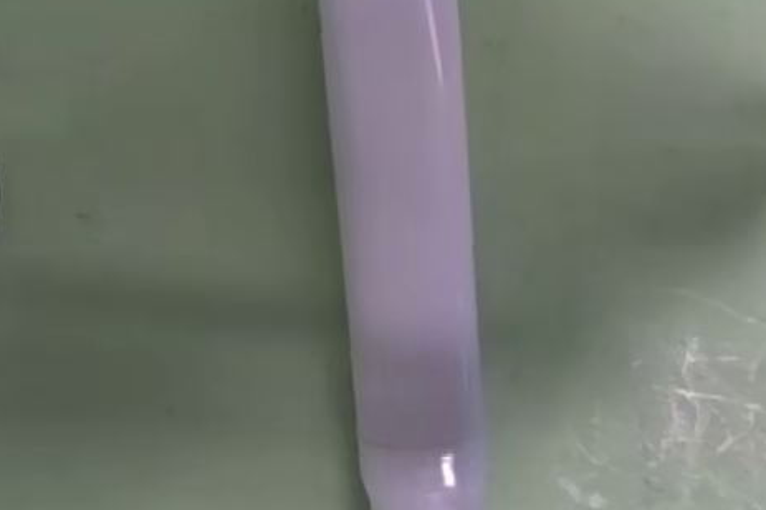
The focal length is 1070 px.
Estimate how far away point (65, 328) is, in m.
0.141
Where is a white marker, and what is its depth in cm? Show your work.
Position in the image: (394, 108)
Endpoints: (332, 156), (467, 145)
Span in the image = √((467 − 332)² + (156 − 145)²) = 135 px
Physical span ≈ 1.6 cm
Distance = focal length × physical span ÷ span in the image = 1070 × 1.6 ÷ 135 = 12.7 cm
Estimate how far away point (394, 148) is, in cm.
12.2
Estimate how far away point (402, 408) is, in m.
0.128
